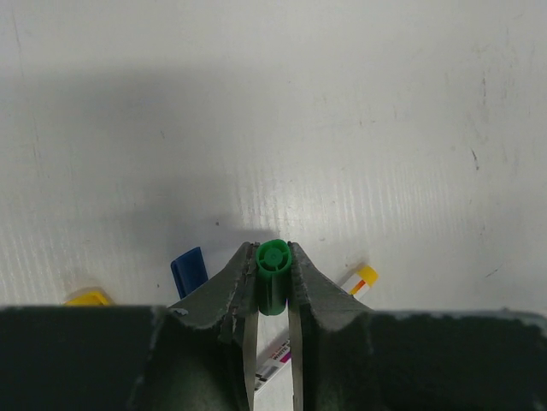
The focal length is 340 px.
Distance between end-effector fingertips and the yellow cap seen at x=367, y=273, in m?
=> About 0.053 metres.
